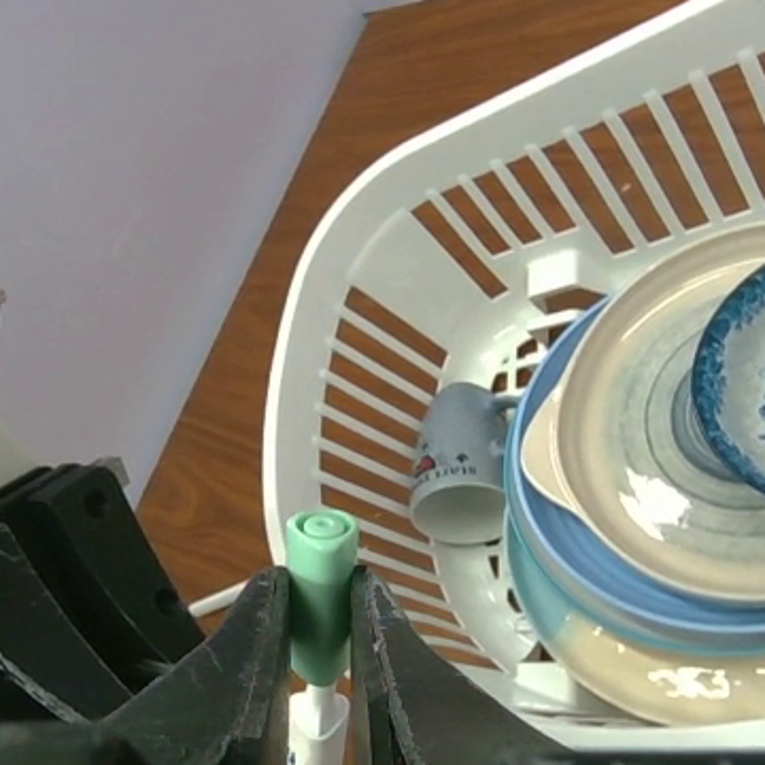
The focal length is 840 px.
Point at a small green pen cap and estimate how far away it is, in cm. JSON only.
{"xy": [319, 538], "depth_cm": 14.0}
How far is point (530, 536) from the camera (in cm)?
42.4
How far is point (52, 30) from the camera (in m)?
0.704
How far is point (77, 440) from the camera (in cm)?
81.8
